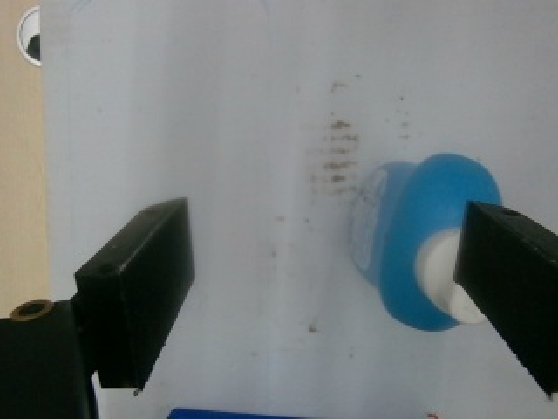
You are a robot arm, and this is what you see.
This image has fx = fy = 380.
Depth to the surface at (455, 330), please. Roughly is fine.
=> 33 cm
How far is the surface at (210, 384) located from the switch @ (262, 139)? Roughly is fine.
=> no switch in view
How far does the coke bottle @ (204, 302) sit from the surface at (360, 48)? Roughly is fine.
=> no coke bottle in view
